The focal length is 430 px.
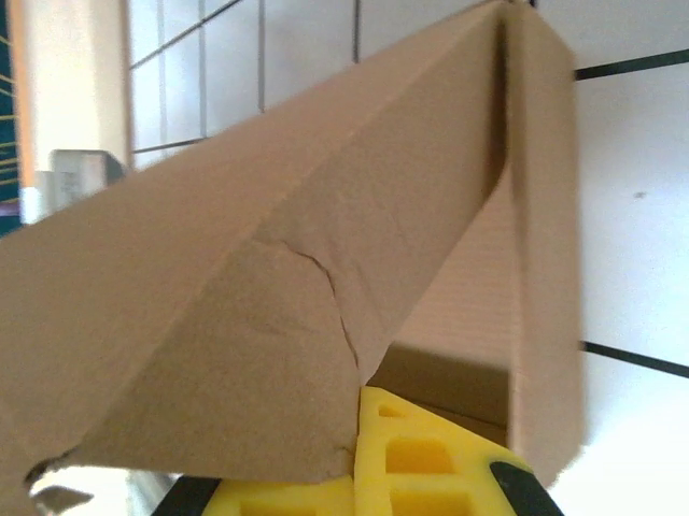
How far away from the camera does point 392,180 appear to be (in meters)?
0.084

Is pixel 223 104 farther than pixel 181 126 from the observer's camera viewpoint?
No

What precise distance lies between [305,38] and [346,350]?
0.252 meters

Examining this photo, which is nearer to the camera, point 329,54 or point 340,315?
point 340,315

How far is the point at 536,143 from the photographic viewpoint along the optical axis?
13.0 centimetres

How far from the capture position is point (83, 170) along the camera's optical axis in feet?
0.656

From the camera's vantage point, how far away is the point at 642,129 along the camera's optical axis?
14.1cm

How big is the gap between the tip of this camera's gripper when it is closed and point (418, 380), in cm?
12.4

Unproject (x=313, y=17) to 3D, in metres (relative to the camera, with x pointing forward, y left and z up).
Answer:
(0.260, 0.019, 0.151)

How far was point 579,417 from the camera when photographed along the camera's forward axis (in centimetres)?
16.1

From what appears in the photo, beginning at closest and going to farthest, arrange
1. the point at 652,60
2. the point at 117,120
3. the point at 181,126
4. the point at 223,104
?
the point at 652,60
the point at 223,104
the point at 181,126
the point at 117,120

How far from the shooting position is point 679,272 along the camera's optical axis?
0.137m

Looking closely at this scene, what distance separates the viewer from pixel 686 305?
137 mm

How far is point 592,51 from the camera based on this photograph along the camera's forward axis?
151 mm

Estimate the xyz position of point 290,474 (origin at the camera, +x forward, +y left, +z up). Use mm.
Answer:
(61, 8, -31)

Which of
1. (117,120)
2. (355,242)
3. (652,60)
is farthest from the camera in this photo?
(117,120)

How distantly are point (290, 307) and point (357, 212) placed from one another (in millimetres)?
24

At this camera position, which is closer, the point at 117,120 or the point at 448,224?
the point at 448,224

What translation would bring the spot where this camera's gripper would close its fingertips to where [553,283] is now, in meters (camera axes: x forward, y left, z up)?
(0.051, -0.069, 0.027)

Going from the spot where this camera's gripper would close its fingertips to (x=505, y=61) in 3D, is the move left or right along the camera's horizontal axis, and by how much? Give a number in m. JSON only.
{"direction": "right", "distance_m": 0.044}

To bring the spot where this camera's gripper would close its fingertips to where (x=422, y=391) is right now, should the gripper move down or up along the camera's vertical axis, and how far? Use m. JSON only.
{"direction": "down", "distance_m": 0.029}

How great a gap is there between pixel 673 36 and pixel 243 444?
0.171 m

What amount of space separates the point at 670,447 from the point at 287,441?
14.9 cm

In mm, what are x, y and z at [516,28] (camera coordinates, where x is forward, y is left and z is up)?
(118, -48, 65)

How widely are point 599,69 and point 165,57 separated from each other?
1.397 ft

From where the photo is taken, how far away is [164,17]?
1.418 feet

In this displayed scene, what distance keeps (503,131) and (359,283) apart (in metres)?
0.077
